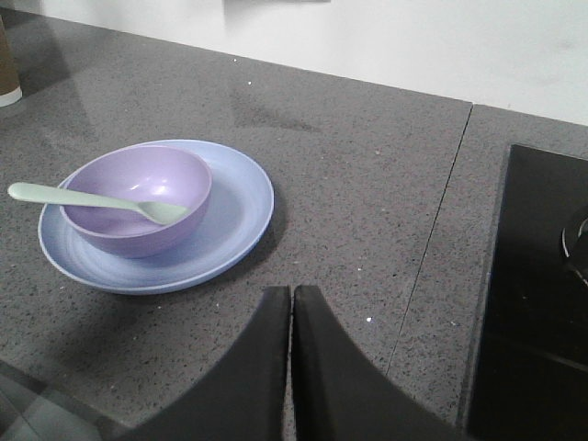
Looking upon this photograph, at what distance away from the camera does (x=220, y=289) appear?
1.299 feet

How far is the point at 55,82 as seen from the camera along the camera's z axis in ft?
2.29

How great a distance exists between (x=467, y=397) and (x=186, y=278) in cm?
23.4

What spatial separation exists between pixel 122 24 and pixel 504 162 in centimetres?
69.8

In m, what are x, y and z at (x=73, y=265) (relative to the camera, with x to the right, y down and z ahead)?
(-0.189, 0.051, 0.393)

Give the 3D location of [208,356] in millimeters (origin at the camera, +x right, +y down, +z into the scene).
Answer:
(-66, 114, 347)

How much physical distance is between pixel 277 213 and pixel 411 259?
14.2cm

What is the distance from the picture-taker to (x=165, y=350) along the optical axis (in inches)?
13.82

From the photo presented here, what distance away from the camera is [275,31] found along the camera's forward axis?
28.70 inches

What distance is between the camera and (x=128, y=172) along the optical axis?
0.46 m

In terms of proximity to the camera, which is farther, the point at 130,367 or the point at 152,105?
the point at 152,105

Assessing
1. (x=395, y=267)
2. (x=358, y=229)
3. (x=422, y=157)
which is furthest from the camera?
(x=422, y=157)

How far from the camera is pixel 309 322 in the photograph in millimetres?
97

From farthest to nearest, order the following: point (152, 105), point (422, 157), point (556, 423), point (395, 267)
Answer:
point (152, 105) > point (422, 157) > point (395, 267) > point (556, 423)

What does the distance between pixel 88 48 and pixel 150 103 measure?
249 mm

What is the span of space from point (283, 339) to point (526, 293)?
1.196ft

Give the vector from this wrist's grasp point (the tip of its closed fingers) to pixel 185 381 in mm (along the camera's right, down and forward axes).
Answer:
(-80, 97, 212)

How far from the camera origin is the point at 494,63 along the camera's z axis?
0.62 metres

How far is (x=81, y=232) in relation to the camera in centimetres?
36.9

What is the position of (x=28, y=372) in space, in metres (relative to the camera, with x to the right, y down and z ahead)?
(-0.195, 0.122, 0.339)

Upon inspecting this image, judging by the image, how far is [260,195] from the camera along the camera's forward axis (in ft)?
1.53

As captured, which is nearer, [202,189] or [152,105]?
[202,189]

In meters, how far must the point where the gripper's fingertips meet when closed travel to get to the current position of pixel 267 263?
0.30

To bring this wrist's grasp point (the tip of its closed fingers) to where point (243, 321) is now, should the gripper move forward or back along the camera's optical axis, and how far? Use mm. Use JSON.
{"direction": "forward", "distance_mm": 251}

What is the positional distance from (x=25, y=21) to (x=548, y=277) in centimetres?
99.2

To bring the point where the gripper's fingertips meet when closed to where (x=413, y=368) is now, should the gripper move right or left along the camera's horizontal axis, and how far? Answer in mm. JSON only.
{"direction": "right", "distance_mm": 87}

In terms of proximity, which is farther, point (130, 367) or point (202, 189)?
point (202, 189)
